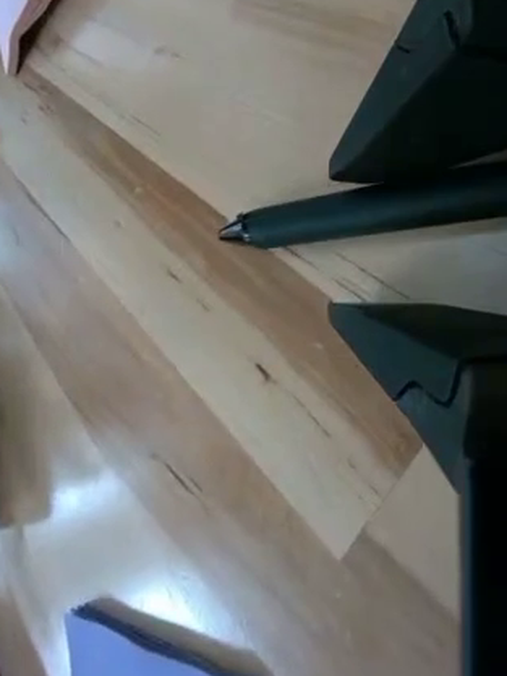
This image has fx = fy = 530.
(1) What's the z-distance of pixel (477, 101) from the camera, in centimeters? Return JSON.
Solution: {"answer_cm": 6.7}
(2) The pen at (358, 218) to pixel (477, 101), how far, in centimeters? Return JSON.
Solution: {"answer_cm": 4.1}
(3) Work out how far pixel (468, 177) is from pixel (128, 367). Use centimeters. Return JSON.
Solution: {"answer_cm": 11.4}
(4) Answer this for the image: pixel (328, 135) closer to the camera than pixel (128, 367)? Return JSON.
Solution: {"answer": true}
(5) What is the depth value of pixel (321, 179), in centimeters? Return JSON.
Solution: {"answer_cm": 12.1}
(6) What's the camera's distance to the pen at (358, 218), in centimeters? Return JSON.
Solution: {"answer_cm": 10.7}
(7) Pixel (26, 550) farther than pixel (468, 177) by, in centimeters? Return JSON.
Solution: {"answer_cm": 10.9}
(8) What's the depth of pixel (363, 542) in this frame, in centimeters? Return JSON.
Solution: {"answer_cm": 11.1}
